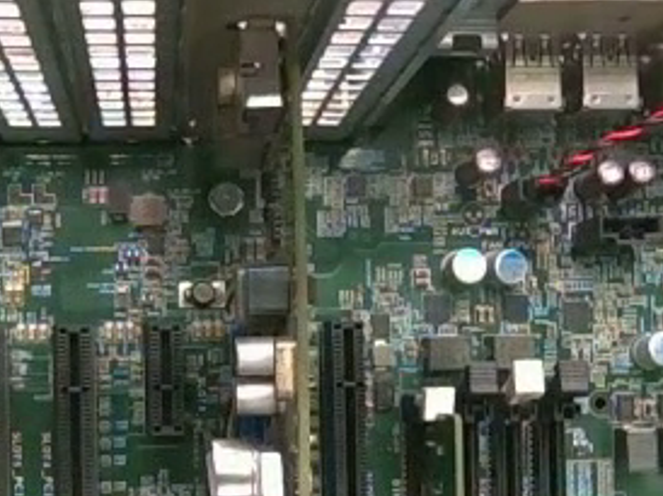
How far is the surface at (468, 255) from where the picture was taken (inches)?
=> 9.0
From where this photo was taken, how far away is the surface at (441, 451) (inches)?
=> 8.6
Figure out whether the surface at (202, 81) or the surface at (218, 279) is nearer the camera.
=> surface at (202, 81)
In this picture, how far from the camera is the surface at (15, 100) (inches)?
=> 7.3
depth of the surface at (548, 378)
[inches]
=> 8.7
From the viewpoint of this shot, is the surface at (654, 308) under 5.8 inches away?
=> no
